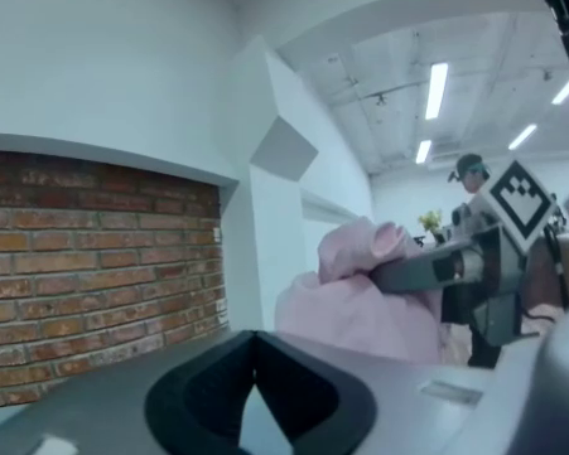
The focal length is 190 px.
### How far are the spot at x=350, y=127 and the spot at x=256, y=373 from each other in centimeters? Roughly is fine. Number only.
364

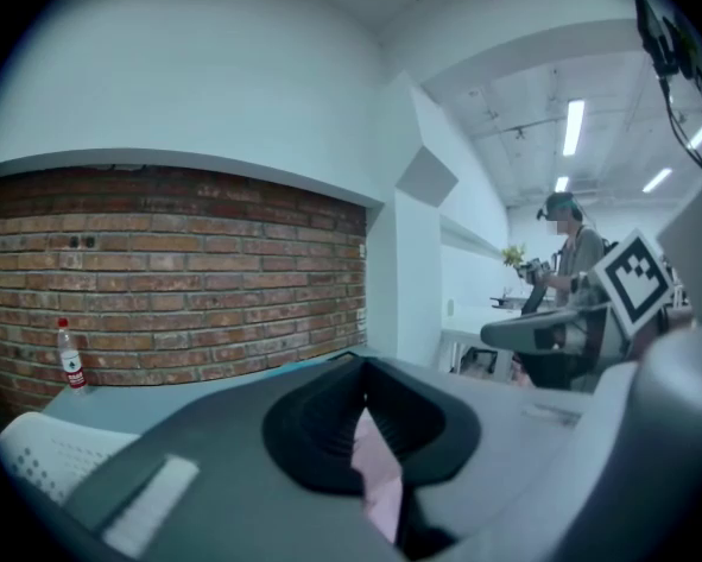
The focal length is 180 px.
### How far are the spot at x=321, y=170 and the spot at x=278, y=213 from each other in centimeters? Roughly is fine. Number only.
22

